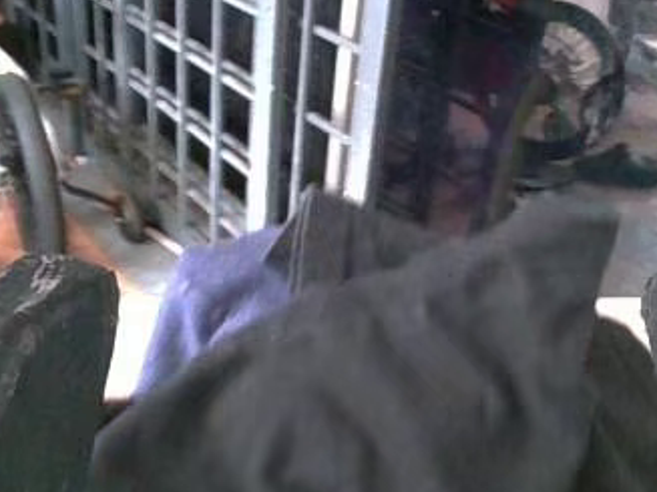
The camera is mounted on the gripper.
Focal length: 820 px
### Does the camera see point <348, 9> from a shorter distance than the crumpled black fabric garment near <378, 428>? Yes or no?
no

